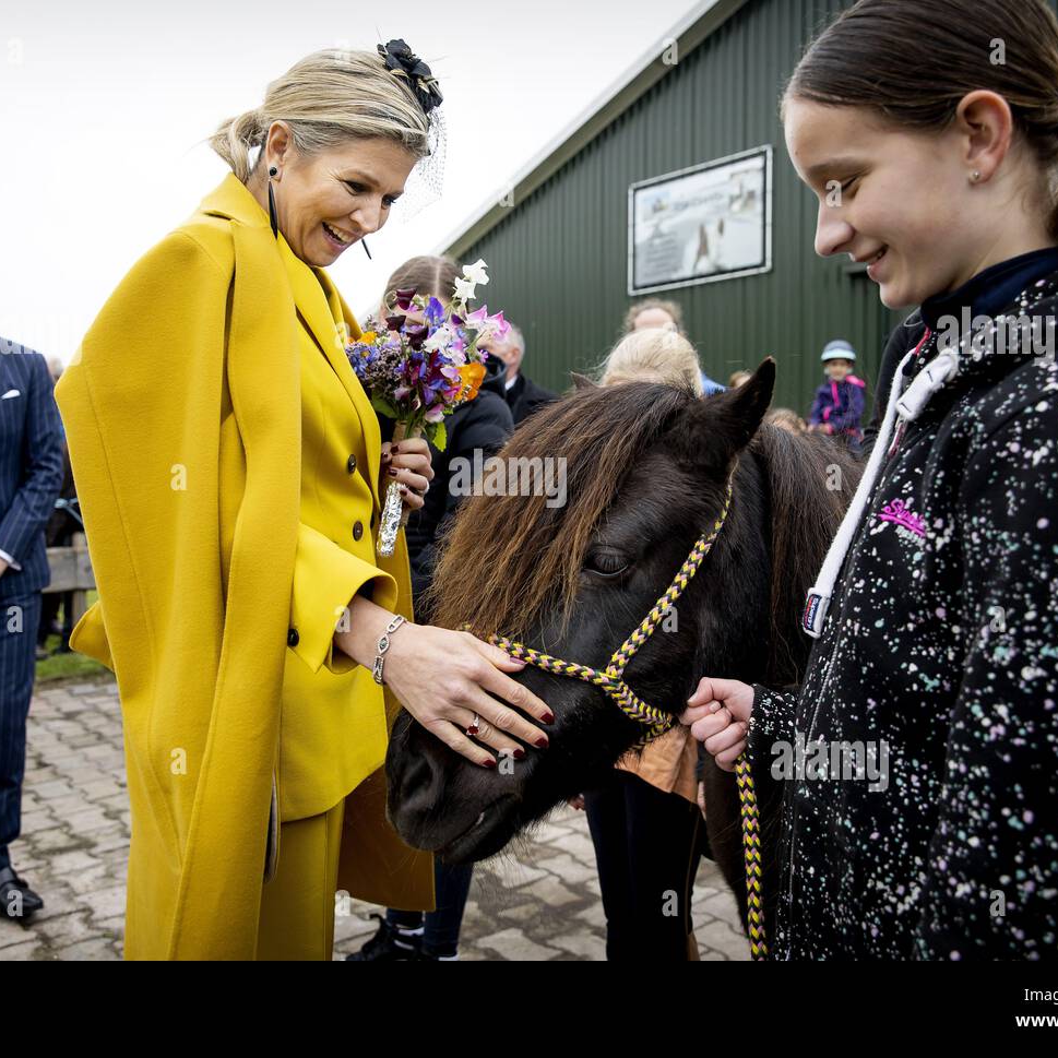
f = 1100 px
Operator: Give me the longest visible dimension of the person in dark coat at 423,557.
Robot: 5.2 ft
Operator: How wide does the blonde woman in yellow coat at 262,538 measure?
Robot: 1.8 ft
Operator: What's the range from the camera to the yellow trousers?
Robot: 4.8 ft
Operator: Which has the larger distance to the camera, the person in dark coat at 423,557 or the blonde woman in yellow coat at 262,538?
Robot: The person in dark coat
